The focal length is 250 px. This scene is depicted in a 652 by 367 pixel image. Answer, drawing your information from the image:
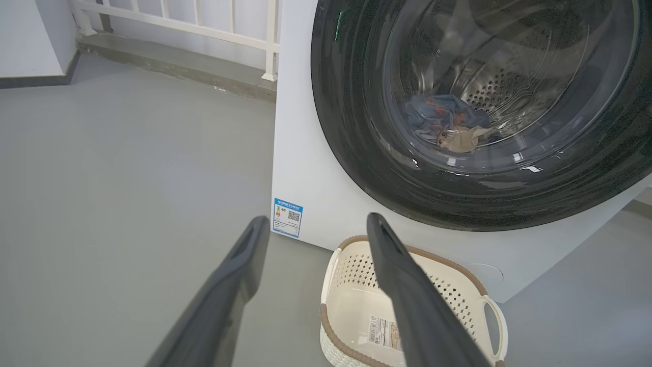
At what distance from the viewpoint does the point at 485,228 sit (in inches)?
14.83

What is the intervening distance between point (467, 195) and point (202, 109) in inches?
40.34

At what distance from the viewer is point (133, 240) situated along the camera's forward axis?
543mm

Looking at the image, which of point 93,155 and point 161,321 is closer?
point 161,321

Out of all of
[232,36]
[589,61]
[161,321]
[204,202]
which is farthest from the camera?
[232,36]

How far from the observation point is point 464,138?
43.7 cm

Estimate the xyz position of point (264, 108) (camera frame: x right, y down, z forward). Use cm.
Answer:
(-27.1, -30.9, 111.6)

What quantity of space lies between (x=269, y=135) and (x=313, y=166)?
0.544m

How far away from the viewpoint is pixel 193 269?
0.516 m

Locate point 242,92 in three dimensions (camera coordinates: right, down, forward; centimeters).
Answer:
(-37.7, -39.1, 113.7)

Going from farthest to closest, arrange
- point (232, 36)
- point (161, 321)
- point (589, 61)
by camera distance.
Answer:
point (232, 36)
point (161, 321)
point (589, 61)

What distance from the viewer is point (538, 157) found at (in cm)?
34.9

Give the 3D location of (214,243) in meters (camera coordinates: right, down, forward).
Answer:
(-0.254, 0.153, 0.571)

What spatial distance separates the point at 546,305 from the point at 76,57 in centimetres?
209.2

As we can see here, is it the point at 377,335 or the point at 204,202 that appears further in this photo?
the point at 204,202

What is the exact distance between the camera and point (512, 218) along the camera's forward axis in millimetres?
355

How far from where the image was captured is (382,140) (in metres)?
0.373

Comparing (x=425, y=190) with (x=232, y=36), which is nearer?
(x=425, y=190)

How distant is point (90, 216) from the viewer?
570mm

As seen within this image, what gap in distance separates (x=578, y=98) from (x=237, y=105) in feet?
3.532

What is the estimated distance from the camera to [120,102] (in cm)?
98.5

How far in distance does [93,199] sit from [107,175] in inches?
3.67

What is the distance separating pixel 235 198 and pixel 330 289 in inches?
15.67
